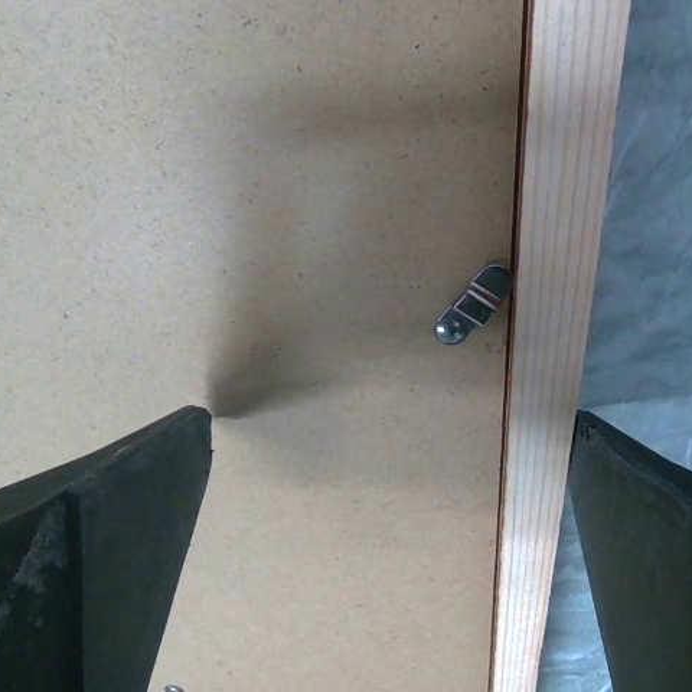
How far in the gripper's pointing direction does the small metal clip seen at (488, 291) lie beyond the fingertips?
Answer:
Counting only the direction the gripper points, the small metal clip seen at (488, 291) is ahead of the jaw tips by 15 millimetres.
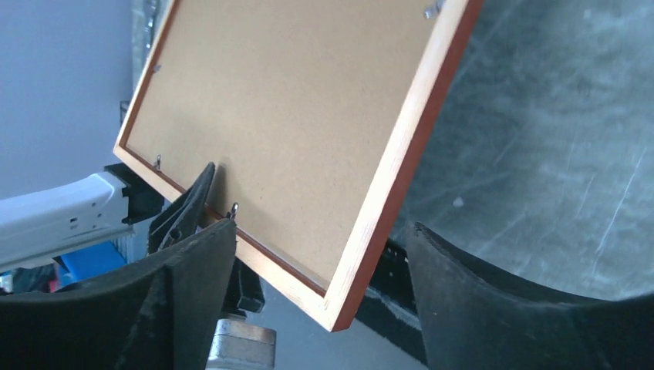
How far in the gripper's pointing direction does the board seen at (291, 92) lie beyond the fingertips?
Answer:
Counting only the direction the gripper points, the board seen at (291, 92) is ahead of the jaw tips by 150 millimetres.
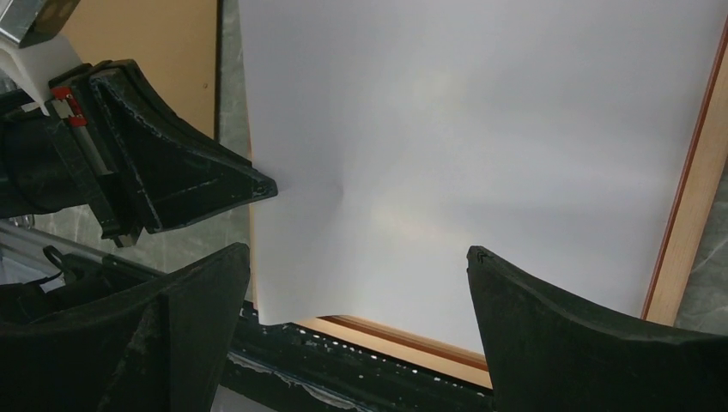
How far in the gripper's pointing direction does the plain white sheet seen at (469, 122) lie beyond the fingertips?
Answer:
Counting only the direction the gripper points, the plain white sheet seen at (469, 122) is ahead of the jaw tips by 139 millimetres.
